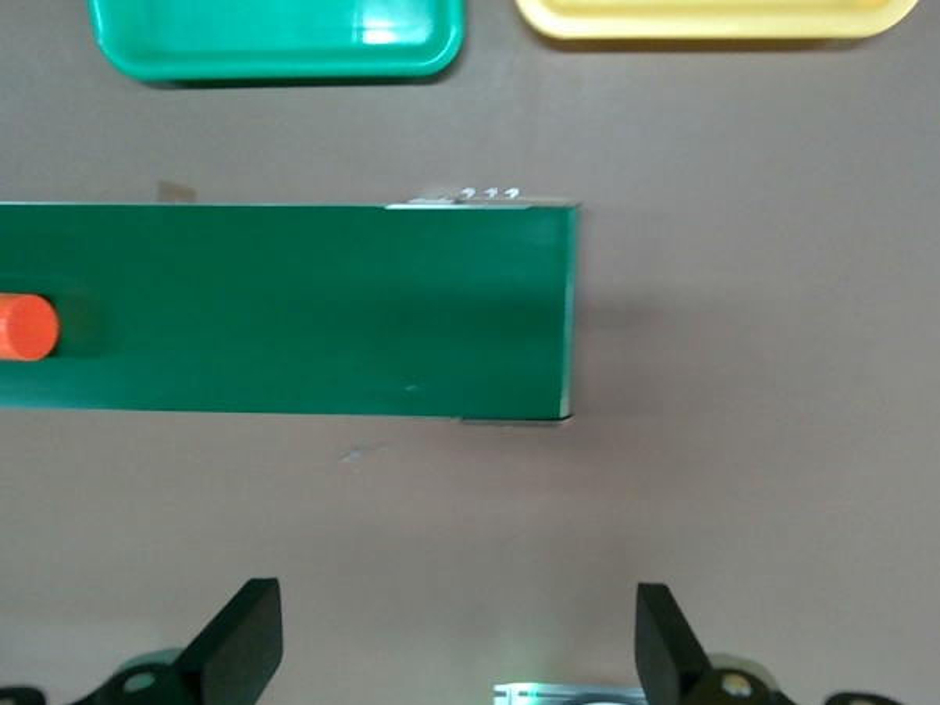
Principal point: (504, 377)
Question: How would the fingertips need to move, in cm along the camera axes x right, y down, z forward, to reach the orange-capped button? Give x, y, z.
Answer: -31.1, -9.8, 24.2

